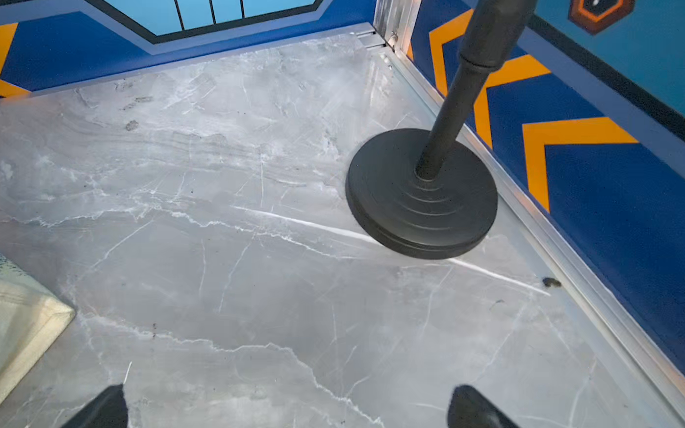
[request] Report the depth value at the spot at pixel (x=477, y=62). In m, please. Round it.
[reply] about 0.18 m
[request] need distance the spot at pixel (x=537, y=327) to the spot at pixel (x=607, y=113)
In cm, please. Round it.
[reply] about 16 cm
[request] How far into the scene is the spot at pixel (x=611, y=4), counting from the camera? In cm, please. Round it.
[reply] about 26 cm
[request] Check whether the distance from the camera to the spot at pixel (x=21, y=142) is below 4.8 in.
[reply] no
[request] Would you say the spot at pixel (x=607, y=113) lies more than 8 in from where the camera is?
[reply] yes
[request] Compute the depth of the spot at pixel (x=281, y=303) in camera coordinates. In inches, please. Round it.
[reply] about 9 in
